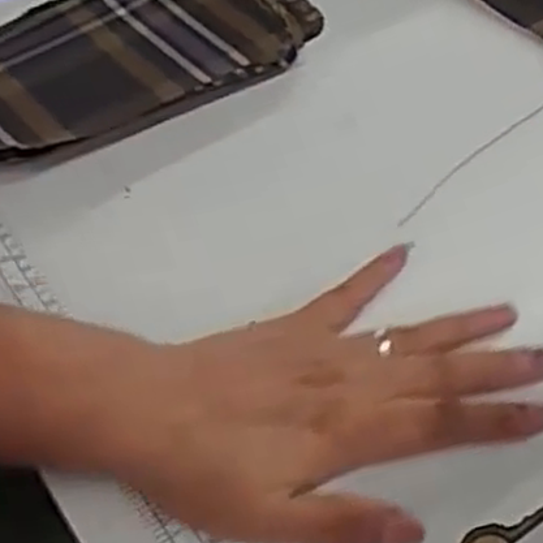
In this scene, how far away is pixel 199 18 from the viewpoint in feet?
1.985

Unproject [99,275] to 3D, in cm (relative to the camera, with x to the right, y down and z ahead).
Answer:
(-9.7, 0.2, 56.0)

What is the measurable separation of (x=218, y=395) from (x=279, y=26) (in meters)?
0.290

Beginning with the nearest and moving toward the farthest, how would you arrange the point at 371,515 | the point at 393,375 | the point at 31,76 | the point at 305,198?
1. the point at 371,515
2. the point at 393,375
3. the point at 305,198
4. the point at 31,76

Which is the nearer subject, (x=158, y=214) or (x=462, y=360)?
(x=462, y=360)

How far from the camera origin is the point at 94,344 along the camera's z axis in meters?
0.381

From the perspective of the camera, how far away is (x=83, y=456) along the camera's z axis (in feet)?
1.234

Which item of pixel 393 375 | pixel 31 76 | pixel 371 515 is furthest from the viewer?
pixel 31 76

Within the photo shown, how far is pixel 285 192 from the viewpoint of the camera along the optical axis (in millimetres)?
524

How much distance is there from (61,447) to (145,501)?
0.039 metres

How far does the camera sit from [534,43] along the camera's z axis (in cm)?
56.0

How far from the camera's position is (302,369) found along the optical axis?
391 mm

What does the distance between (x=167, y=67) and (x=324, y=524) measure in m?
0.309

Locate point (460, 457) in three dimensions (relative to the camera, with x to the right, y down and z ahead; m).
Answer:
(0.075, 0.074, 0.381)

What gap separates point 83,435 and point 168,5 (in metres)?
0.329

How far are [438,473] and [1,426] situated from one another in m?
0.169

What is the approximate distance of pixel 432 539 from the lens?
35.8 centimetres

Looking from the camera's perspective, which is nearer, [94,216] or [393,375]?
[393,375]

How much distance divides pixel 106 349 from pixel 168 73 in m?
0.234

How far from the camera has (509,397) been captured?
0.394m

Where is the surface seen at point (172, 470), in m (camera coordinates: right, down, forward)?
(-0.037, 0.075, 0.369)

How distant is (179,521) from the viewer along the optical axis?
1.241ft
